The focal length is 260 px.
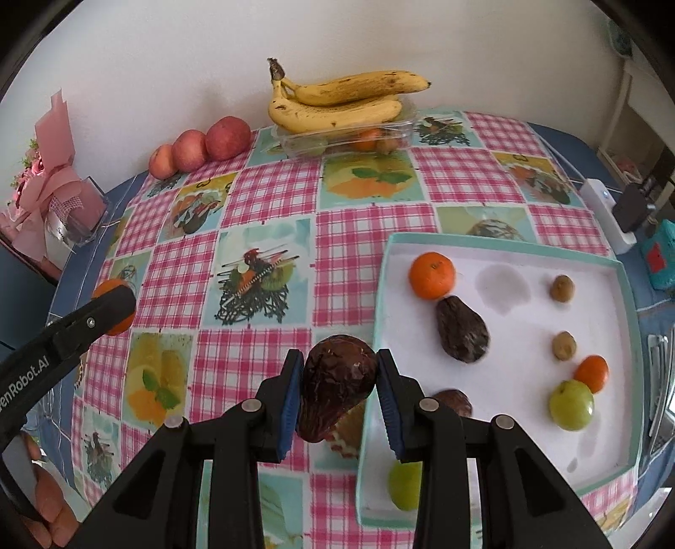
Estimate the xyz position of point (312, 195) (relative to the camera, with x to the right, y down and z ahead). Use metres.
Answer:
(-0.027, -0.109, 0.284)

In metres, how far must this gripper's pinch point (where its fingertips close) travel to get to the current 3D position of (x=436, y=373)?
0.100

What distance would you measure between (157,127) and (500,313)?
0.661 m

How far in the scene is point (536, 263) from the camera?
0.202m

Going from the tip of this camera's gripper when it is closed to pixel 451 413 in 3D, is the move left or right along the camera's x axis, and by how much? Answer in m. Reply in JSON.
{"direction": "right", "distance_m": 0.035}

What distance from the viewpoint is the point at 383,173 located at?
0.285 metres

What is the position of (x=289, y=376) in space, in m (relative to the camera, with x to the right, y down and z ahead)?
(-0.018, 0.033, 0.095)

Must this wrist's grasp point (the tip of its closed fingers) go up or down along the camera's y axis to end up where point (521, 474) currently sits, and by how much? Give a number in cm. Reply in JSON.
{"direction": "down", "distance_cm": 1.7}

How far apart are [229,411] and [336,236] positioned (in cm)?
21.2

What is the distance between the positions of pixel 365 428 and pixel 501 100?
21.45 inches

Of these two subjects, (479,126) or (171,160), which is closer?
(479,126)

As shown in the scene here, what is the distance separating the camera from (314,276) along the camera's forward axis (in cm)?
24.5

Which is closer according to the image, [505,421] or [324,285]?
[505,421]

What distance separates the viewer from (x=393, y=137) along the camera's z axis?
26.6 centimetres

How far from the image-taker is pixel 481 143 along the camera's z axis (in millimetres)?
301

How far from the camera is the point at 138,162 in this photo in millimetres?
434

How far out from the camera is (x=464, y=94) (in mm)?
316

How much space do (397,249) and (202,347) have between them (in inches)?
8.36

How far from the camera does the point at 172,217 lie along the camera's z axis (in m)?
0.326

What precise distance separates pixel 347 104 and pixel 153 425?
461 millimetres

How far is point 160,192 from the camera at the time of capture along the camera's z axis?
374 millimetres

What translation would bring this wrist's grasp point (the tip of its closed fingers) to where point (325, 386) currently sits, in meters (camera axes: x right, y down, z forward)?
(-0.006, 0.003, -0.028)

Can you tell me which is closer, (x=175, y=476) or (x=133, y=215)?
(x=175, y=476)

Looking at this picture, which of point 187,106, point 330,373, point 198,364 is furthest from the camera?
point 187,106

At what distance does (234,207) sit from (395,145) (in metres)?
0.223

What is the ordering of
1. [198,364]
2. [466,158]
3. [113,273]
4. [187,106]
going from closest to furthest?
[198,364], [466,158], [113,273], [187,106]

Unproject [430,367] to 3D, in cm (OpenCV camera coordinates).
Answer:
(7.4, 6.1, 18.9)
